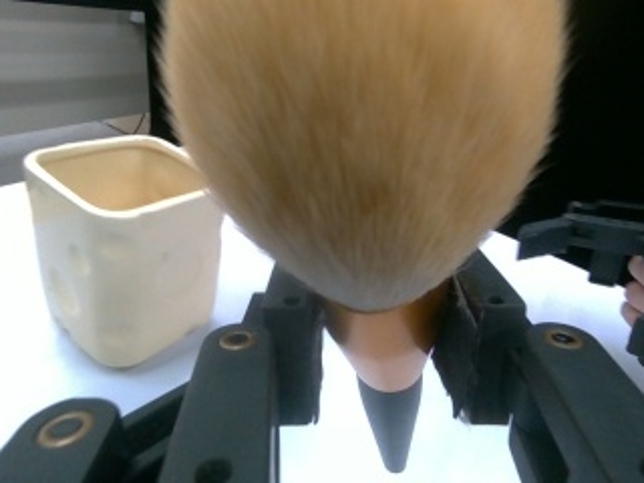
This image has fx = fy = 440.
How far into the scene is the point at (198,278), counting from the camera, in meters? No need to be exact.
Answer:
The point at (198,278) sits about 0.26 m away.
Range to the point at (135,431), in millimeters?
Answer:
Roughly 65 mm.
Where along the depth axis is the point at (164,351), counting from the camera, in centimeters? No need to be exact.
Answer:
Close to 28 cm.
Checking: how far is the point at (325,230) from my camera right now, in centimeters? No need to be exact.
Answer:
Roughly 6 cm from the viewpoint.
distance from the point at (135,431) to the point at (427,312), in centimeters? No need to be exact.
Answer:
That's roughly 5 cm.
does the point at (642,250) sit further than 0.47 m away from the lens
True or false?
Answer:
false
